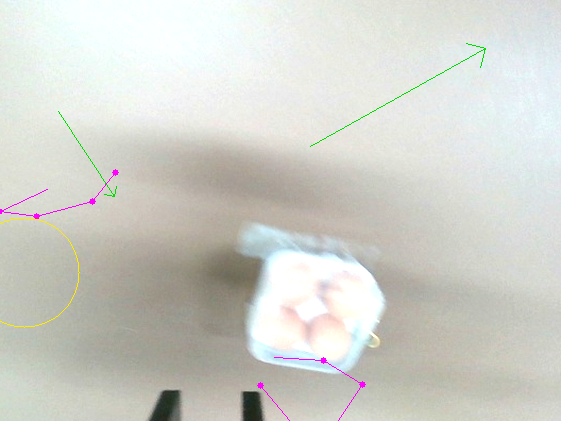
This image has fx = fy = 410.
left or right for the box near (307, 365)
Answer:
To center on the box near (307, 365), the arm must translate right.
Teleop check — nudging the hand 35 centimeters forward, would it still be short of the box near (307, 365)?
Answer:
No.
